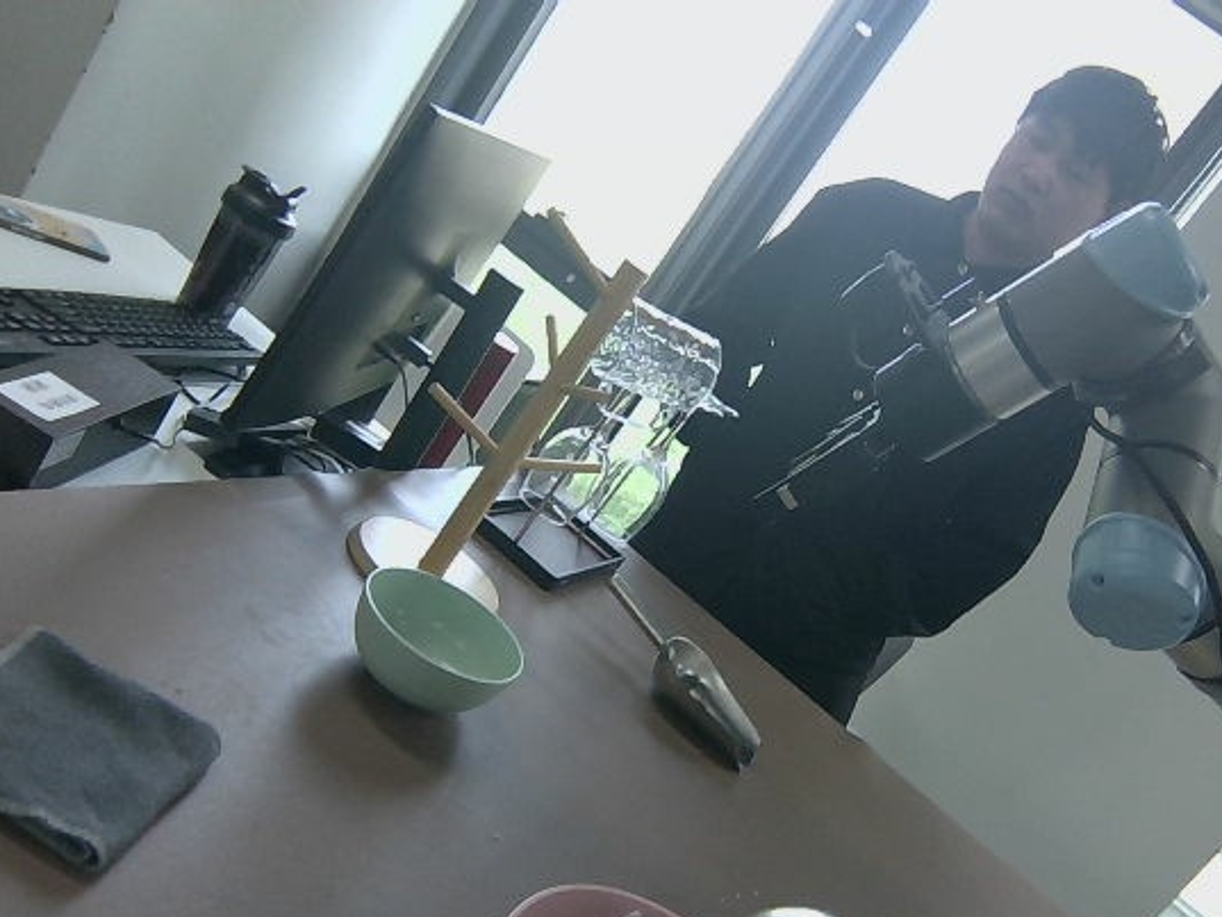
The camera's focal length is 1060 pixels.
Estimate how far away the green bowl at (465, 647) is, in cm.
80.9
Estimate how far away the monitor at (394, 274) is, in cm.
99.7
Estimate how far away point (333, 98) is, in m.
2.505
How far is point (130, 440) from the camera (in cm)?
100.3
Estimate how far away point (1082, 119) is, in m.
1.217
